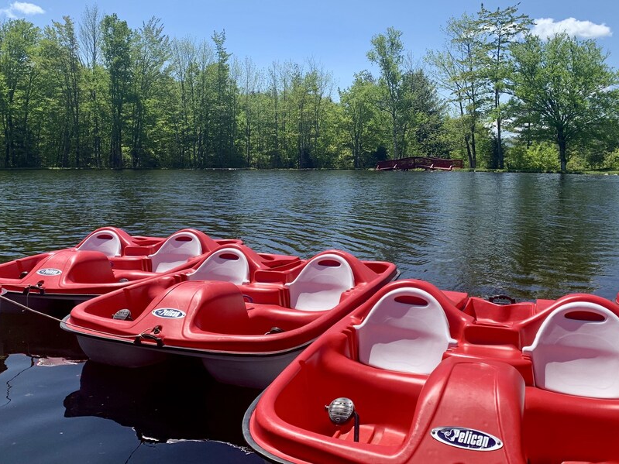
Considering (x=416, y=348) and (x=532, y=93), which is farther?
(x=532, y=93)

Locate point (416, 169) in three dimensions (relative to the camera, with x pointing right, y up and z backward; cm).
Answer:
(1295, 759, -5992)

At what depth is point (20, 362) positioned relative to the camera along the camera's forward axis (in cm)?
602

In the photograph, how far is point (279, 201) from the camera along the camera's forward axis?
25.4m

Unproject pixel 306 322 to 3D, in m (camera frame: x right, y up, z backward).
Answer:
(-0.04, -1.15, -6.29)

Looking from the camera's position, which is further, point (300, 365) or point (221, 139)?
point (221, 139)

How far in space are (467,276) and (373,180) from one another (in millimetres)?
30844

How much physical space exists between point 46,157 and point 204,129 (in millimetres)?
18836

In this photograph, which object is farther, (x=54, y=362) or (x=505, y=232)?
(x=505, y=232)

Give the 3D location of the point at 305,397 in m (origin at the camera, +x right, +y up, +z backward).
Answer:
(-0.03, -1.29, -3.85)

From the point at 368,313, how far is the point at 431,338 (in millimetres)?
633

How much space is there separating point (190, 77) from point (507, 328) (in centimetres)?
6759

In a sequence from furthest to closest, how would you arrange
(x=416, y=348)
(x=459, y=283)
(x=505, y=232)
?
(x=505, y=232)
(x=459, y=283)
(x=416, y=348)

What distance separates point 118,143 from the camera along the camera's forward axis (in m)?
59.0

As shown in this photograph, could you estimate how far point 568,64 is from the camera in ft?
156

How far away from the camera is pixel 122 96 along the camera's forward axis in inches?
2272

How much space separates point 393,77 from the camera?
208 feet

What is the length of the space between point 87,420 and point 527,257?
10.8 meters

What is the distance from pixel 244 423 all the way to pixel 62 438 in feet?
6.97

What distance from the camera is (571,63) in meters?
47.5

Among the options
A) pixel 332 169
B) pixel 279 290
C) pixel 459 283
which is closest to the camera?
pixel 279 290

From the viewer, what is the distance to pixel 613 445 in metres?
3.51

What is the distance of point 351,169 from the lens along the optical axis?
67852 millimetres
